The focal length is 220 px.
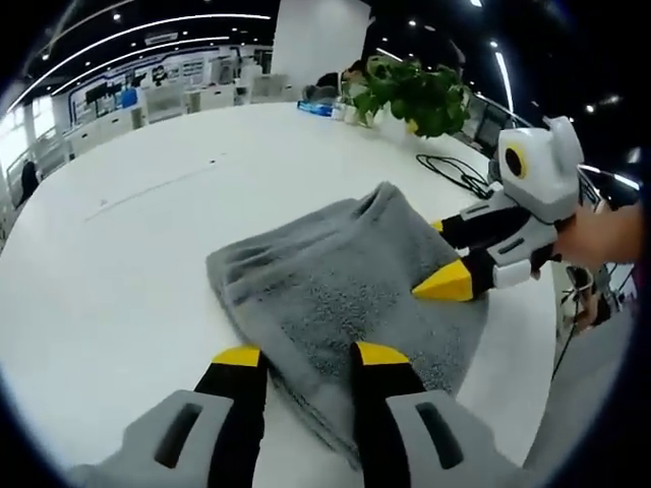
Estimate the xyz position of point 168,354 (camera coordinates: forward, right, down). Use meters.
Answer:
(0.110, -0.107, 0.074)

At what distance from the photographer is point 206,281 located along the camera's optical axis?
0.523 feet

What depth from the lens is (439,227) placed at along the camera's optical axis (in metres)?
0.186

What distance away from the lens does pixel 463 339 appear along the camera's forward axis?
12.6 centimetres

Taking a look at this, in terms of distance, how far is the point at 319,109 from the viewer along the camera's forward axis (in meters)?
0.666

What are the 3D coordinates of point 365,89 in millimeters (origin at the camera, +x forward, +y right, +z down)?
(491, 128, -458)

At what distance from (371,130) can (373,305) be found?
674 millimetres

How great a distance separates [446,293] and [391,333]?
56 millimetres

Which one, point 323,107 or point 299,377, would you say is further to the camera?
point 323,107

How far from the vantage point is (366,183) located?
1.073ft

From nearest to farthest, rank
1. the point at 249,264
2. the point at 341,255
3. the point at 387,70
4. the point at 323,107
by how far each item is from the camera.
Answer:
the point at 249,264, the point at 341,255, the point at 387,70, the point at 323,107

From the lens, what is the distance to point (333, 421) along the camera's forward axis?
3.43 inches

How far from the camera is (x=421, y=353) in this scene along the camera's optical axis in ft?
0.387

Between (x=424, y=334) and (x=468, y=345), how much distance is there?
0.044 m

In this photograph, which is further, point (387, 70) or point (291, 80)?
point (291, 80)

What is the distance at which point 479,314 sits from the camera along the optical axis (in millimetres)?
140

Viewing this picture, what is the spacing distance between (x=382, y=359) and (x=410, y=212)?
5.23 inches
